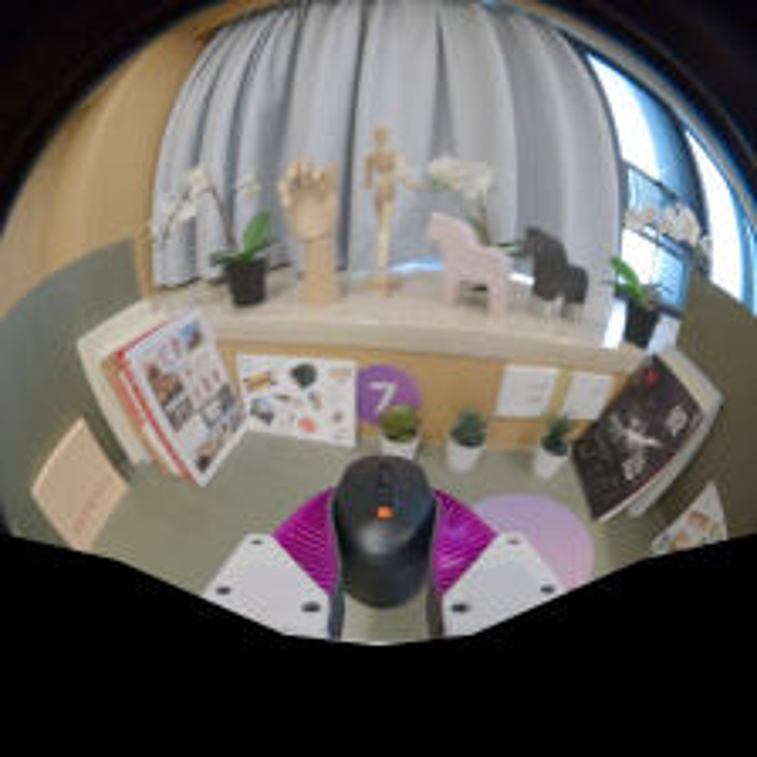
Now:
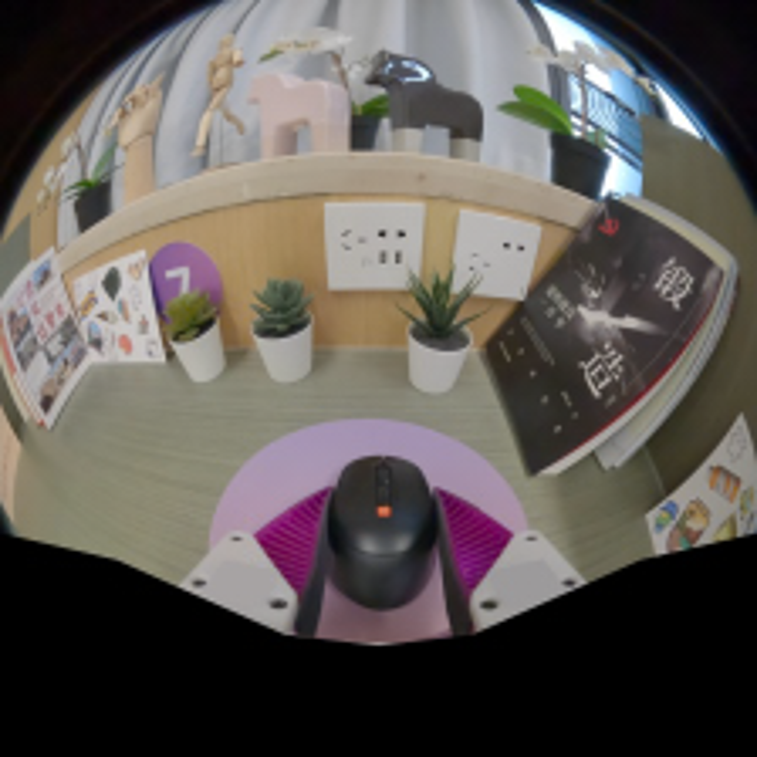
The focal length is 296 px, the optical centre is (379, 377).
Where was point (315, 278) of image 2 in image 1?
[488, 408]
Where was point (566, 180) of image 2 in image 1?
[631, 334]
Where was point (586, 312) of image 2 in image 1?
[630, 433]
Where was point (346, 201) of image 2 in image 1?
[517, 365]
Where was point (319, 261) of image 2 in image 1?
[492, 398]
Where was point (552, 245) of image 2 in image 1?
[617, 386]
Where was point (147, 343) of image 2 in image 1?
[336, 429]
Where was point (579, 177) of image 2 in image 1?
[639, 330]
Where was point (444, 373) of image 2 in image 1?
[552, 466]
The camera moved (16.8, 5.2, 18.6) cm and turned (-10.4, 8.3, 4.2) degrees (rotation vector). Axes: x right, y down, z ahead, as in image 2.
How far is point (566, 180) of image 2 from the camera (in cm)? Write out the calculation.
Same point in image 1: (631, 334)
Lens distortion: too large to triangulate
Estimated depth ≈ 22.9 cm
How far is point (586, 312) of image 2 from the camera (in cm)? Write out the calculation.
Same point in image 1: (630, 433)
Lens distortion: too large to triangulate
Estimated depth ≈ 20.6 cm
